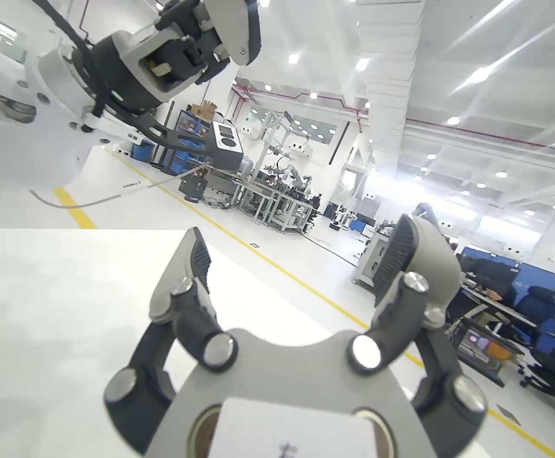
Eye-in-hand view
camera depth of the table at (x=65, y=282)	340 mm
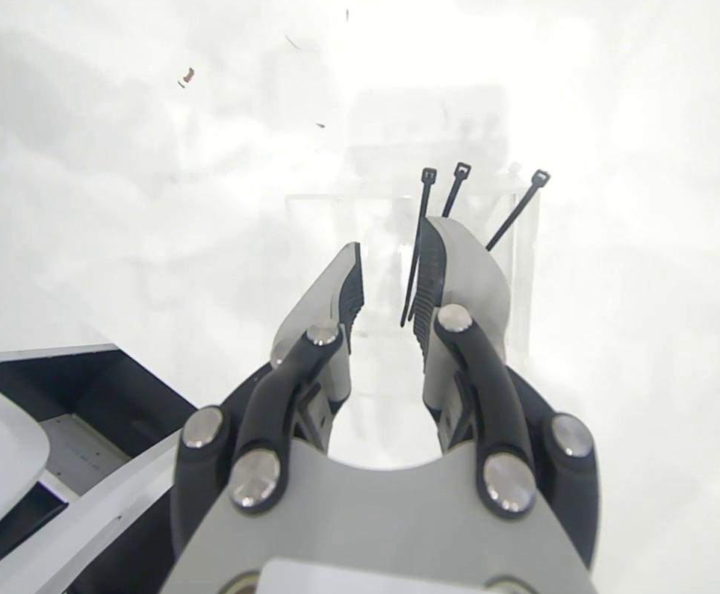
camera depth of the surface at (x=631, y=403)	163 mm
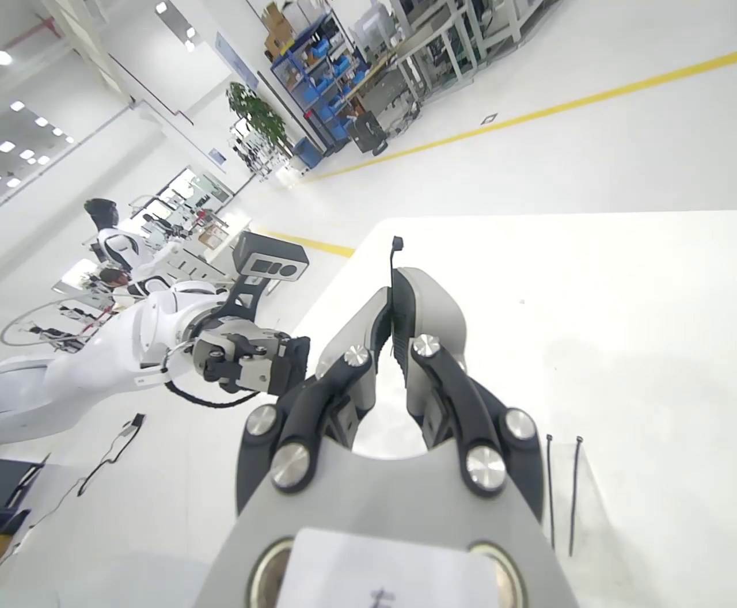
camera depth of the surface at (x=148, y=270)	2183 mm
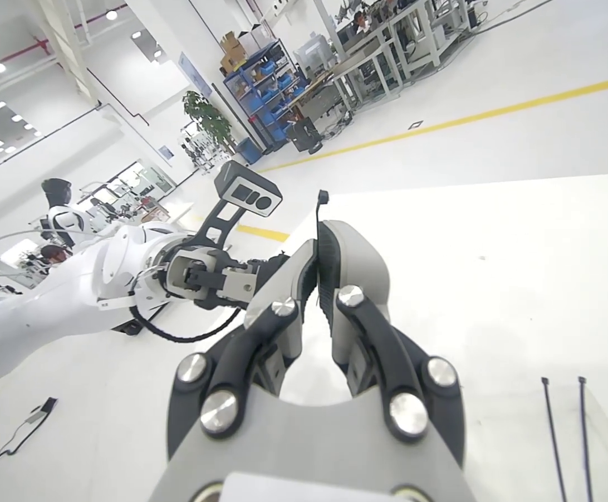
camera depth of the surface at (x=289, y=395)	392 mm
